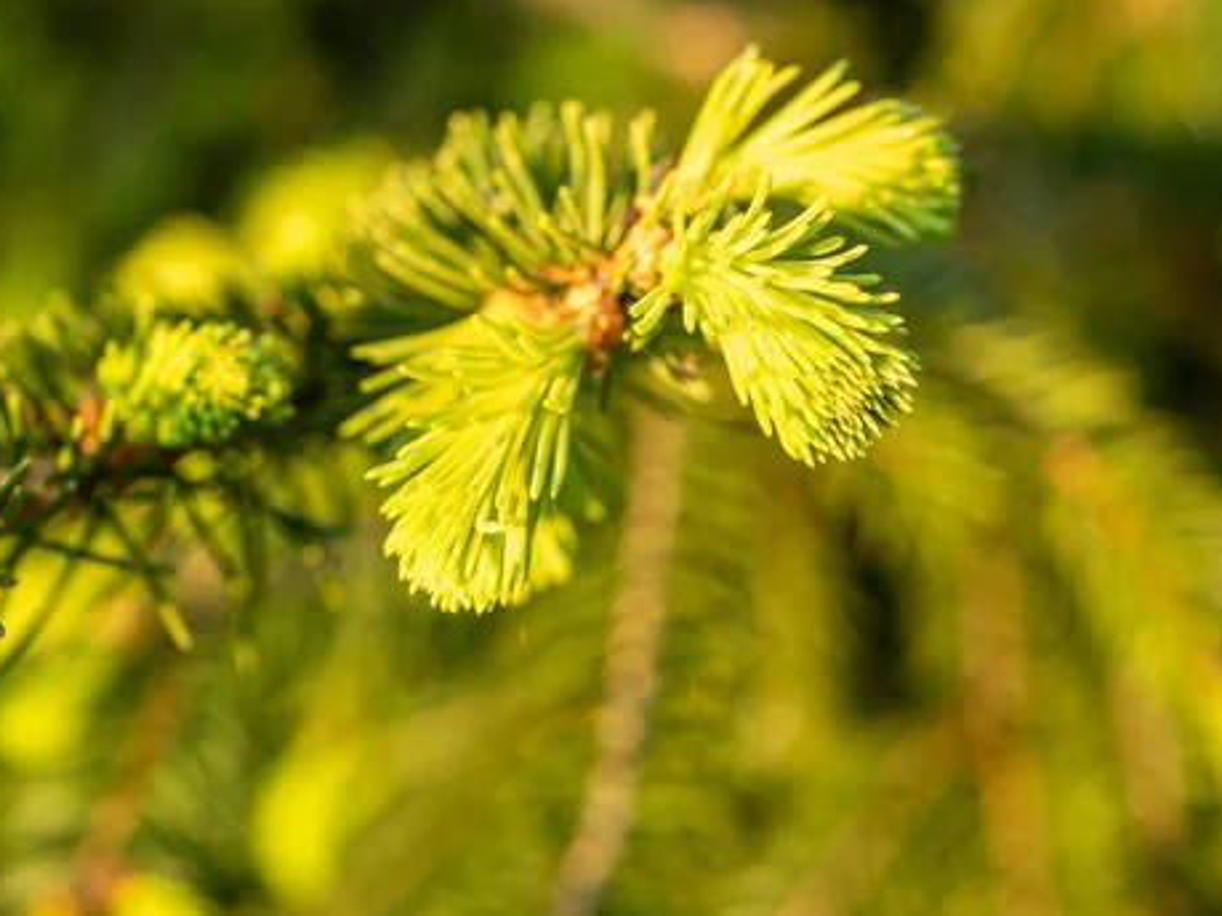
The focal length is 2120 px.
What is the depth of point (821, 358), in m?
0.186
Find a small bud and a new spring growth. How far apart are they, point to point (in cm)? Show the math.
Small bud: at (193, 382), depth: about 20.2 cm
New spring growth: at (629, 291), depth: about 20.1 cm
Difference in the image plane: about 4.2 cm
Depth difference = 20.2 - 20.1 = 0.1 cm
Distance = sqrt(difference in the image plane^2 + depth difference^2) = sqrt(4.2^2 + 0.1^2) = 4.2 cm
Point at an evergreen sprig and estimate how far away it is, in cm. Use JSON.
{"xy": [789, 323], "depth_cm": 18.7}
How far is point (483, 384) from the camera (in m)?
0.196
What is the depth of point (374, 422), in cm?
21.8
